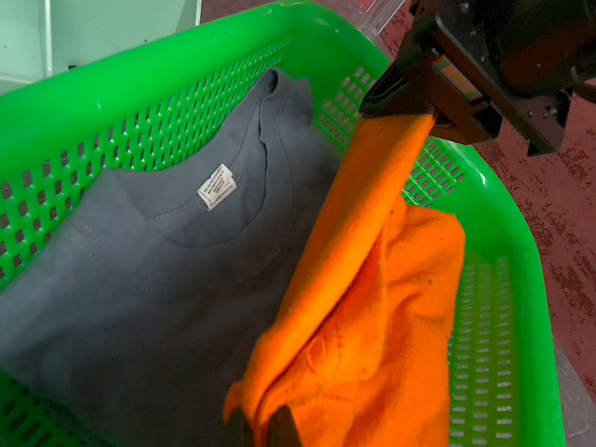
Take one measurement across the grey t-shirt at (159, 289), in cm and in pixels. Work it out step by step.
Actual span ≈ 26.8 cm
Endpoints: (75, 413), (305, 80)
Span in the image = √((305 − 75)² + (413 − 80)²) = 405 px
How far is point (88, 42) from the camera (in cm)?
22.9
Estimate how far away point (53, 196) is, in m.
0.129
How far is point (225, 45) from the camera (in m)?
0.183
